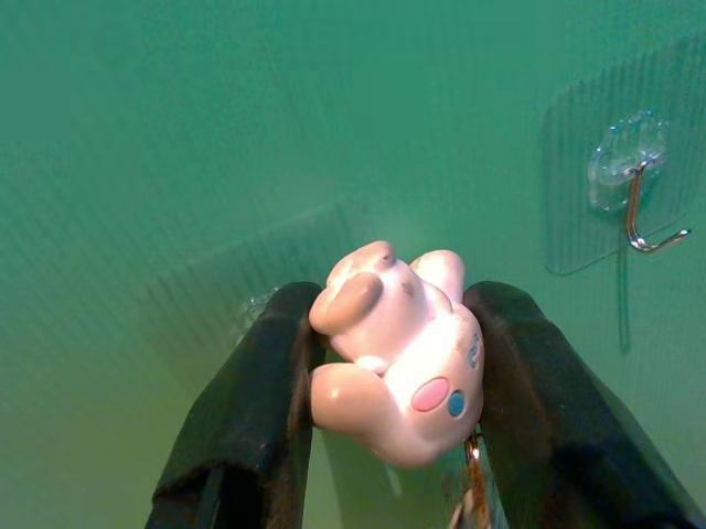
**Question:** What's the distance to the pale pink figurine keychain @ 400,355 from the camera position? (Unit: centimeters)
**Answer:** 7.8

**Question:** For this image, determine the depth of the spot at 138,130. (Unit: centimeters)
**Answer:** 8.6

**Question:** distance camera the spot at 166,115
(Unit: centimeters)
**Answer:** 8.6

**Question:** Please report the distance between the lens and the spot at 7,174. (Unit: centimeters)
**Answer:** 8.4

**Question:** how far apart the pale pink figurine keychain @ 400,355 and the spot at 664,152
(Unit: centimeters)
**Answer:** 9.5

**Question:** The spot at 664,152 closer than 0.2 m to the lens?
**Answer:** Yes

